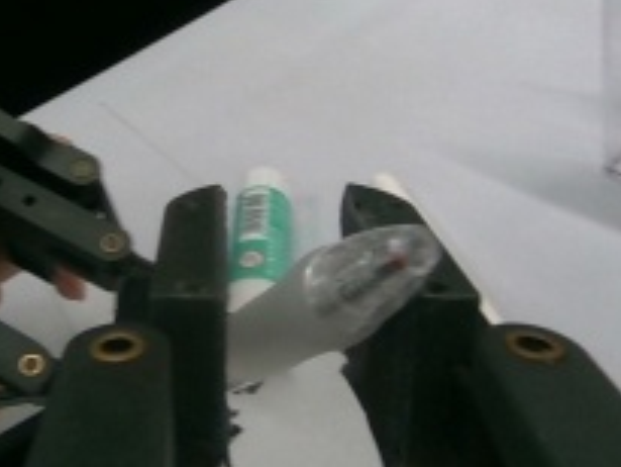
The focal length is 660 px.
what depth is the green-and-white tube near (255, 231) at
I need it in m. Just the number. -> 0.26
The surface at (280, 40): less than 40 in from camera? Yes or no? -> Yes.
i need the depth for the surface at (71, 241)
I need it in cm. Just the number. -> 15
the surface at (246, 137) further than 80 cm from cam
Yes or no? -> No.
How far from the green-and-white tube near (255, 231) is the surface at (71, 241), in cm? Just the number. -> 11
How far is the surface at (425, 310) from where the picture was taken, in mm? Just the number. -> 79
